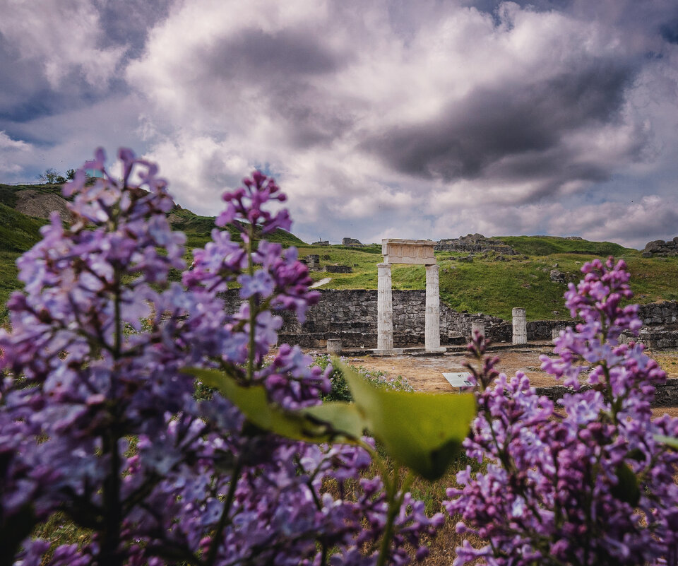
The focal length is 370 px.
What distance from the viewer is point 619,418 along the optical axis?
91 centimetres

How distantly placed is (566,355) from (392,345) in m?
16.0

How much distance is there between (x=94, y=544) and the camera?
0.76 m

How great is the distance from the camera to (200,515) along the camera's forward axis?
831 mm

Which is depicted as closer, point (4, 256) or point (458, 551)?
point (458, 551)

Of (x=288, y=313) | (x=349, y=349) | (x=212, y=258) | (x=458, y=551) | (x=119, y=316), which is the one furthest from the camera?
(x=288, y=313)

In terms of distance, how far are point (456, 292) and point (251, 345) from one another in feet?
84.8

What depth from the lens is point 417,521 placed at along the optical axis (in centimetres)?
88

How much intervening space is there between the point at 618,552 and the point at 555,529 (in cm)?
12

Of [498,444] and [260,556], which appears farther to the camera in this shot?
[498,444]

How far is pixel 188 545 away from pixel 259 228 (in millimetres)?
689

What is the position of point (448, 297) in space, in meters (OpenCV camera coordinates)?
(7.34, 0.99, 24.61)

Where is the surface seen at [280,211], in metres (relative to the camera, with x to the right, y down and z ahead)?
(-0.14, -0.17, 0.89)

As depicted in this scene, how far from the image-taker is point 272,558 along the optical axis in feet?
2.31

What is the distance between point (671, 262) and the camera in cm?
3209

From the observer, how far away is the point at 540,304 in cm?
2405

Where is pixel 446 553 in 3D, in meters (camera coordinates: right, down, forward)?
(0.85, 2.14, 2.91)

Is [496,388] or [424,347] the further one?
[424,347]

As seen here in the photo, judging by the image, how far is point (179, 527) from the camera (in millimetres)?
763

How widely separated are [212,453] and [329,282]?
3319cm

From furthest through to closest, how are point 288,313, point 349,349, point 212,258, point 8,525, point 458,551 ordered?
point 288,313 > point 349,349 > point 458,551 > point 212,258 > point 8,525

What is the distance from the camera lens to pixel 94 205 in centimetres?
73

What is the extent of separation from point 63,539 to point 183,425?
3.14m
